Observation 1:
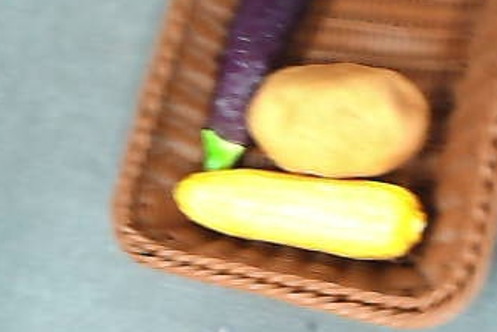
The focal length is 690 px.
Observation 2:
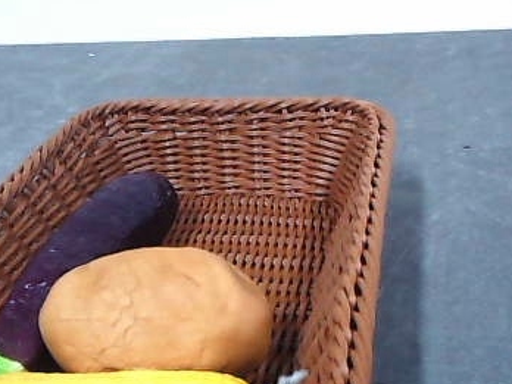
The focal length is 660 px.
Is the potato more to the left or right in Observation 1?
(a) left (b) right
(b) right
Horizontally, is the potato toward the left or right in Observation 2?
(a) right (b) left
(b) left
